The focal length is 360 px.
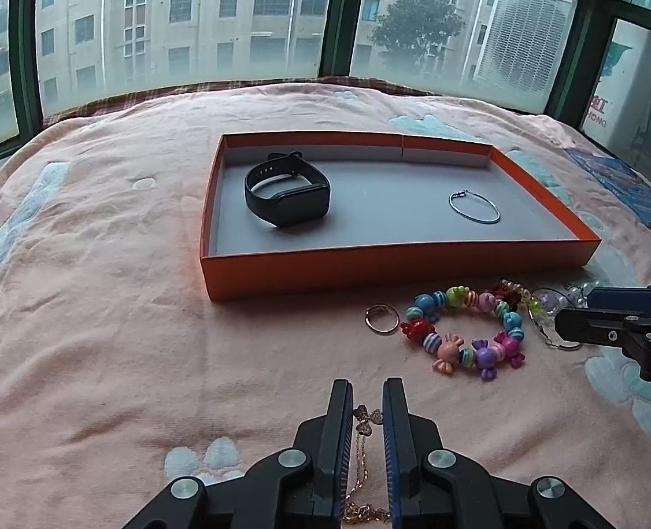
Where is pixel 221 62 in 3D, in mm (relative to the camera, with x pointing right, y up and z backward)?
(-198, 370, -556)

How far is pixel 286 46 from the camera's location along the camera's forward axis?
1.854 ft

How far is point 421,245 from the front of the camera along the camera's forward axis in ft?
0.636

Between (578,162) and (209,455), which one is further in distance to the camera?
(578,162)

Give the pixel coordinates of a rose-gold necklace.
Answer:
(363, 448)

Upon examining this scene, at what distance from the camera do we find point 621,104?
0.733 metres

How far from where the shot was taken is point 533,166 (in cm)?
42.6

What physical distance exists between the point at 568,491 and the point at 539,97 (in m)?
0.985

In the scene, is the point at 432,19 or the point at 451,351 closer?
the point at 451,351

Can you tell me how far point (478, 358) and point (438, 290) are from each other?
0.047 m

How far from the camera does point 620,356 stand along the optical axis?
0.173m

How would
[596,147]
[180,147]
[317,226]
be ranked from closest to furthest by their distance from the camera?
[317,226] < [180,147] < [596,147]

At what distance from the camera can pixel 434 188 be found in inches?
12.58

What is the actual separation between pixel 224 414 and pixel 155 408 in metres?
0.034

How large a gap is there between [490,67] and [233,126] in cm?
61.1

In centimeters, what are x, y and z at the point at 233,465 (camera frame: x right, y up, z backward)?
(-3.9, -7.9, -12.4)

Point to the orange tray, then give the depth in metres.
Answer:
(399, 264), 0.201 metres

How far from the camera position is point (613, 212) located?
35.0 centimetres

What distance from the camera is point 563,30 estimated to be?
0.605 m
